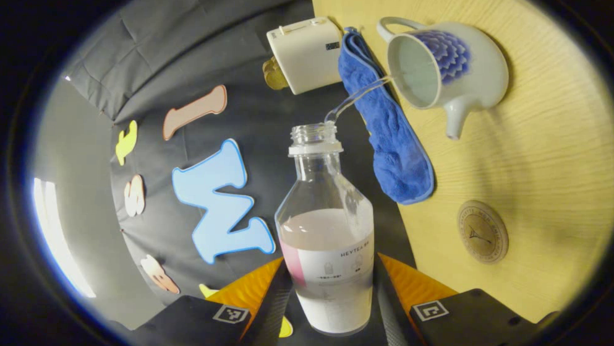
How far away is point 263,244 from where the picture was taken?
0.58m

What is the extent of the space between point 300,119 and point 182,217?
601mm

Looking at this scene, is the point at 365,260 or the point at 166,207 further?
the point at 166,207

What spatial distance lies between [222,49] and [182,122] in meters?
0.42

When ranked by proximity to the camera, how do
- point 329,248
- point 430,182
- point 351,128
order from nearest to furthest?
point 329,248 → point 430,182 → point 351,128

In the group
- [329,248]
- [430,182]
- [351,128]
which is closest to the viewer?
[329,248]

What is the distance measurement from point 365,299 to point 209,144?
26.94 inches

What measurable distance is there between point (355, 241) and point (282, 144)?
521 mm

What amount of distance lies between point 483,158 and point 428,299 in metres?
0.18

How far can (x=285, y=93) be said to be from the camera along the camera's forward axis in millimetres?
601

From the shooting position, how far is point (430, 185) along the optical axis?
0.905ft

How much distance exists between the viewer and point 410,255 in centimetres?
51.5

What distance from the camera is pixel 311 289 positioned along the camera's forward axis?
99mm

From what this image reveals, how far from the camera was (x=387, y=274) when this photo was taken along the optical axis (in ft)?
0.32

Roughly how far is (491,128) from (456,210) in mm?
170

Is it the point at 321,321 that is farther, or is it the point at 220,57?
the point at 220,57

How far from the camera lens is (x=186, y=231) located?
0.63m

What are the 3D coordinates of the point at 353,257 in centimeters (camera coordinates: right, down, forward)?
(2.4, 5.1, 9.4)

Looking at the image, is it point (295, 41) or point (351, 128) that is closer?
point (295, 41)

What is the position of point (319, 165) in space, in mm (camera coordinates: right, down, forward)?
(7, -5, 106)

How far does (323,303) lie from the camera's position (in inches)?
3.92

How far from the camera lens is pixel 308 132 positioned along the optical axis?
105 mm

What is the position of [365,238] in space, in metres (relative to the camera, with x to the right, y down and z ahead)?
(0.031, 0.040, 0.098)
